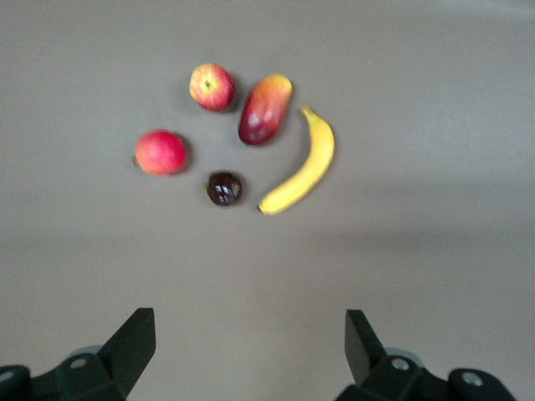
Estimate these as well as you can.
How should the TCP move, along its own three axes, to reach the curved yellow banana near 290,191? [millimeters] 43 millimeters right / 50 millimeters up / 377 millimeters forward
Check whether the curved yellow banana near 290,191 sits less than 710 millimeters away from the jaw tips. Yes
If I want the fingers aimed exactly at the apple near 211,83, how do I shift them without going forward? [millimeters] 80 millimeters left / 217 millimeters up
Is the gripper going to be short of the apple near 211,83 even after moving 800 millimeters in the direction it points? No
